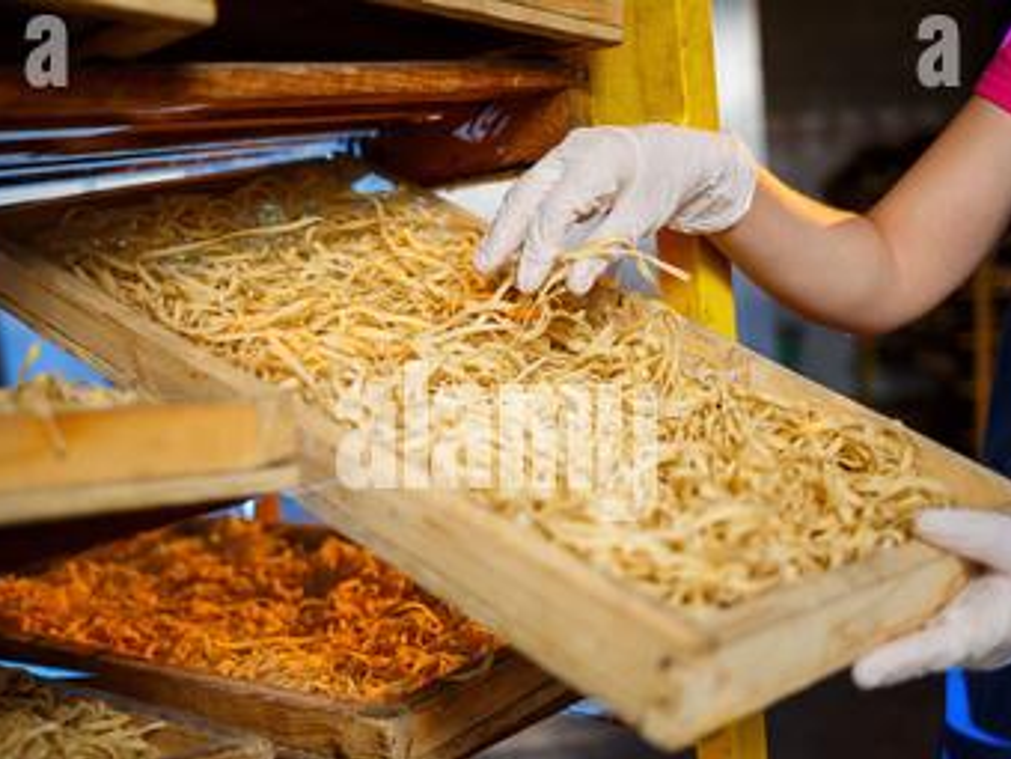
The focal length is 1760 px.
the white latex glove at (619, 194) distance from lens: 109.7 centimeters
